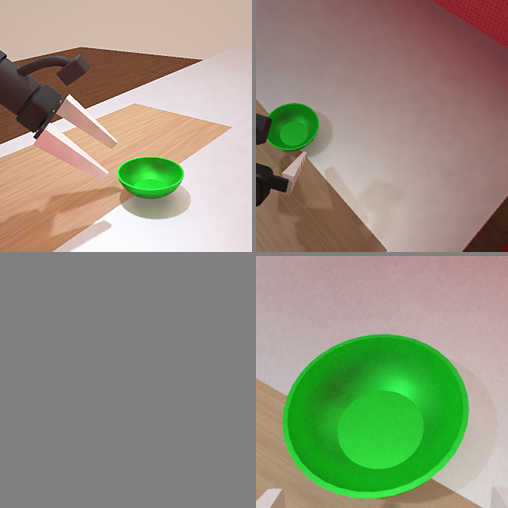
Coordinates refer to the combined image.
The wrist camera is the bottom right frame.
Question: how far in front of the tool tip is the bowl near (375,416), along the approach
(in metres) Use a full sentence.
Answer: In the gripper's forward direction, the gap from the tips to the bowl near (375,416) measures 0.089 m.

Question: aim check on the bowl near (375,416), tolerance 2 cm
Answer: yes

